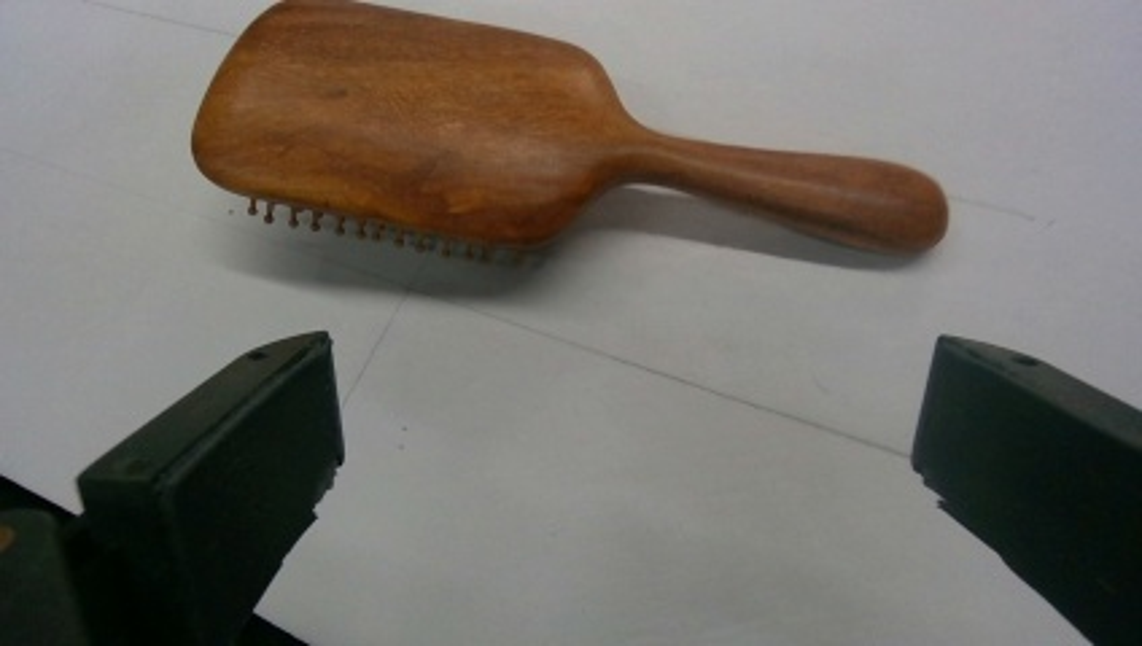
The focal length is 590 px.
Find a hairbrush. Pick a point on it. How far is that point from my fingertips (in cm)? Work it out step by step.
Where the fingertips would meet: pixel (616, 356), depth ~ 11.2 cm
Hairbrush: pixel (445, 127), depth ~ 17.8 cm
Ahead = object depth - fingertip depth = 17.8 - 11.2 = 6.6 cm
Right of the fingertips ~ -4.7 cm
Down from the fingertips ~ -6.6 cm
Total distance = sqrt(ahead**2 + right**2 + down**2) = sqrt(6.6**2 + (-4.7)**2 + (-6.6)**2) = 10.5 cm
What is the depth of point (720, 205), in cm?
20.8
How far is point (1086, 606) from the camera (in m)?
0.067
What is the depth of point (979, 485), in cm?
8.1
